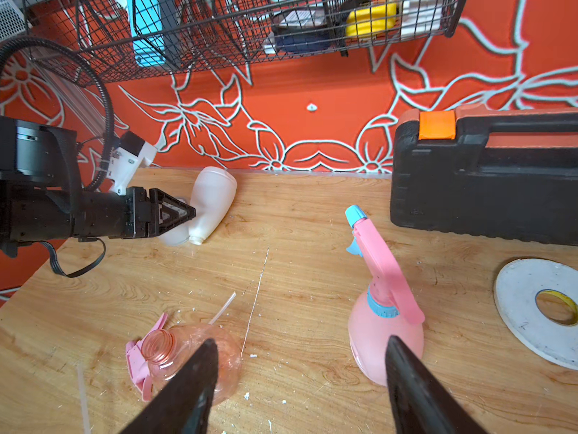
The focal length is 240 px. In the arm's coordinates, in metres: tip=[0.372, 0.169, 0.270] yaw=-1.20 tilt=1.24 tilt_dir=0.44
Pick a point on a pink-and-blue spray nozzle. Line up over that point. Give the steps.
Pink-and-blue spray nozzle: pixel (376, 255)
Where the gripper would land: (349, 425)
Gap right in the image ≈ 0.043 m
Gap up in the image ≈ 0.075 m
Image right, in the arm's axes = (cos(yaw), sin(yaw)) = (cos(-1.20), sin(-1.20)) = (0.362, -0.932)
Image up, in the arm's axes = (-sin(yaw), cos(yaw)) = (0.932, 0.362)
Move = gap right × image right + gap up × image up = 0.043 × (0.362, -0.932) + 0.075 × (0.932, 0.362) = (0.085, -0.013) m
Target = tip + move = (0.372, 0.169) + (0.085, -0.013) = (0.457, 0.156) m
Length of the move = √(0.085² + (-0.013)²) = 0.086 m
Lined up before the move (within 0.02 m)? 0.086 ≥ 0.02, so no
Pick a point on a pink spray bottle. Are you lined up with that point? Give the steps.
Pink spray bottle: pixel (376, 338)
Where the gripper would land: (349, 425)
Gap right in the image ≈ 0.039 m
Gap up in the image ≈ 0.051 m
Image right, in the arm's axes = (cos(yaw), sin(yaw)) = (cos(-1.20), sin(-1.20)) = (0.362, -0.932)
Image up, in the arm's axes = (-sin(yaw), cos(yaw)) = (0.932, 0.362)
Move = gap right × image right + gap up × image up = 0.039 × (0.362, -0.932) + 0.051 × (0.932, 0.362) = (0.062, -0.018) m
Target = tip + move = (0.372, 0.169) + (0.062, -0.018) = (0.434, 0.151) m
Length of the move = √(0.062² + (-0.018)²) = 0.065 m
Lined up (within 0.02 m)? 0.065 ≥ 0.02, so no
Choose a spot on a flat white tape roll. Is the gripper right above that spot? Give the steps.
Flat white tape roll: pixel (559, 311)
Where the gripper would land: (349, 425)
Gap right in the image ≈ 0.265 m
Gap up in the image ≈ 0.097 m
Image right, in the arm's axes = (cos(yaw), sin(yaw)) = (cos(-1.20), sin(-1.20)) = (0.362, -0.932)
Image up, in the arm's axes = (-sin(yaw), cos(yaw)) = (0.932, 0.362)
Move = gap right × image right + gap up × image up = 0.265 × (0.362, -0.932) + 0.097 × (0.932, 0.362) = (0.186, -0.212) m
Target = tip + move = (0.372, 0.169) + (0.186, -0.212) = (0.558, -0.043) m
Length of the move = √(0.186² + (-0.212)²) = 0.282 m
Lined up (within 0.02 m)? 0.282 ≥ 0.02, so no
